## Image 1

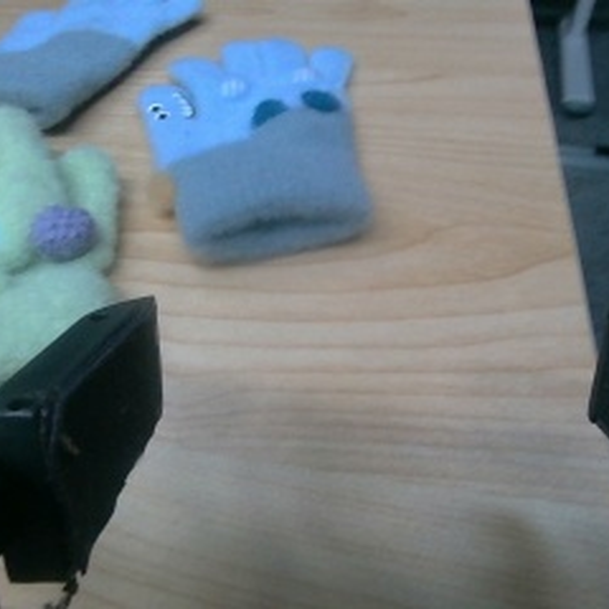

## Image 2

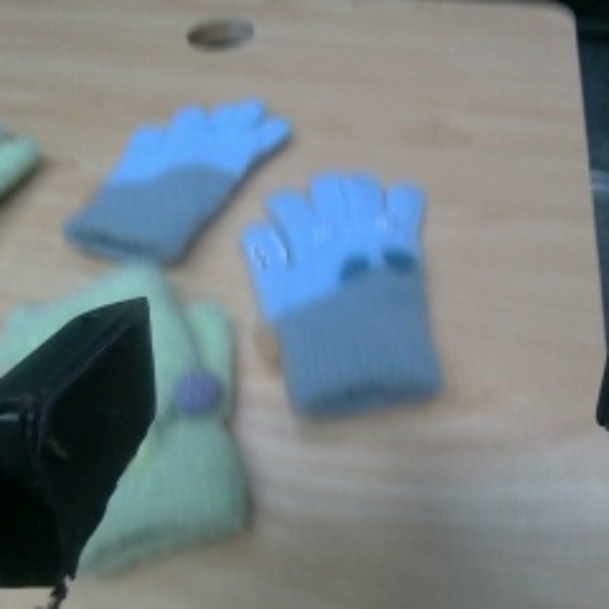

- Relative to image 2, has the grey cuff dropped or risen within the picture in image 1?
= risen
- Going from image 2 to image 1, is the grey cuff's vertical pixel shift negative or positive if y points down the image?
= negative
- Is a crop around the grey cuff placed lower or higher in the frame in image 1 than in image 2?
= higher
